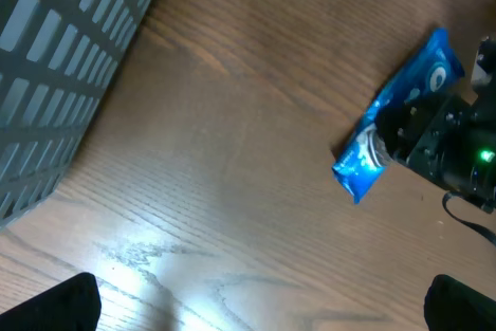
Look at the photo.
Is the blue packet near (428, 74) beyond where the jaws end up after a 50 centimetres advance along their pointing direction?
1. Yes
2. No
2. No
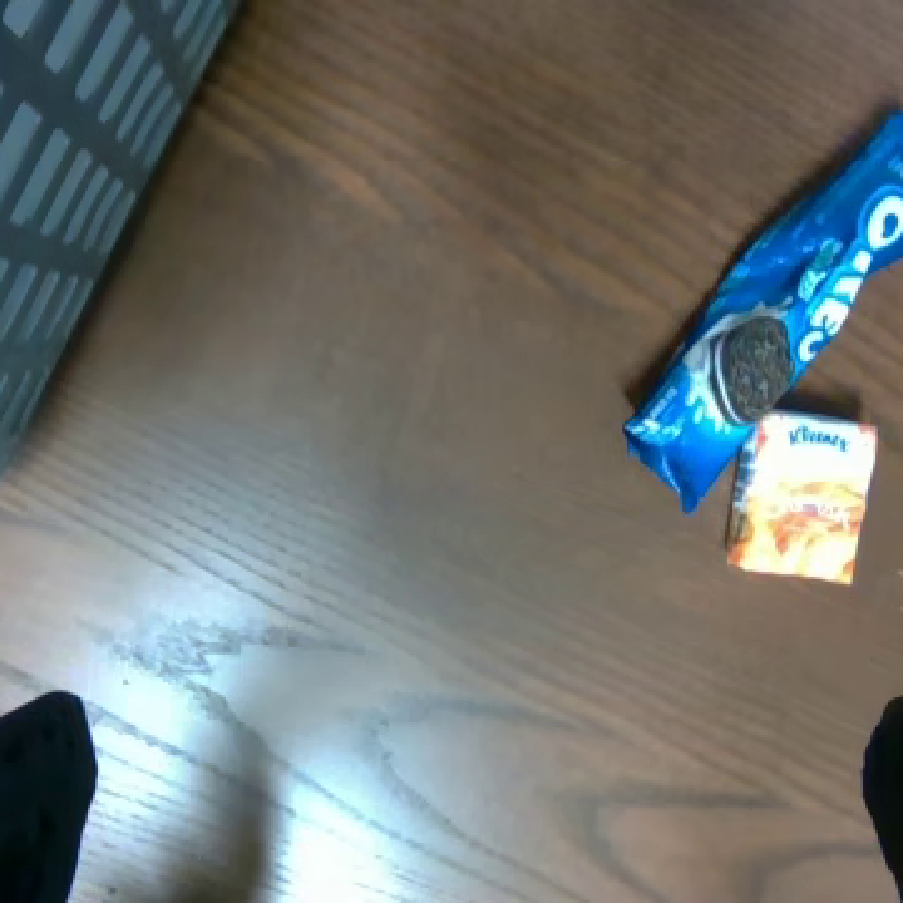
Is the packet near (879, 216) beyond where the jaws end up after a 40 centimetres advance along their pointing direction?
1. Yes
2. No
2. No
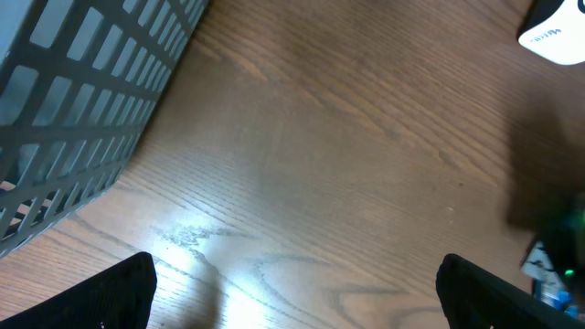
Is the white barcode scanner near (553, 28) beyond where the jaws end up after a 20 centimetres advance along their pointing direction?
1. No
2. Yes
2. Yes
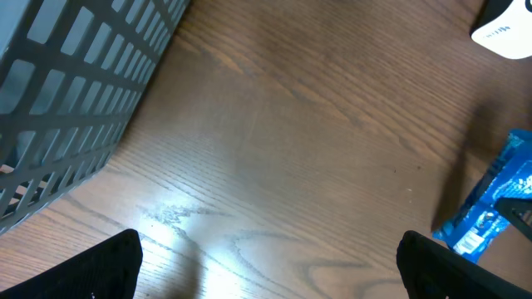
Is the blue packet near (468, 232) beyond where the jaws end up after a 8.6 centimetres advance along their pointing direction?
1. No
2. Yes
2. Yes
